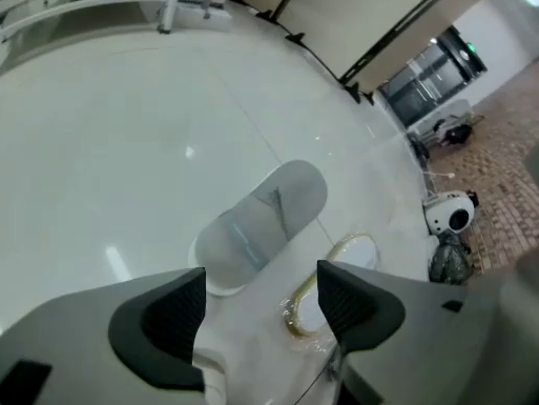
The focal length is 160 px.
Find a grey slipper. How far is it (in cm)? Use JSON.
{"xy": [262, 217], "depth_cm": 24.8}
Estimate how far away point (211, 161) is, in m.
0.245
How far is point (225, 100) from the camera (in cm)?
31.7
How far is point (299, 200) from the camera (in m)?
0.300
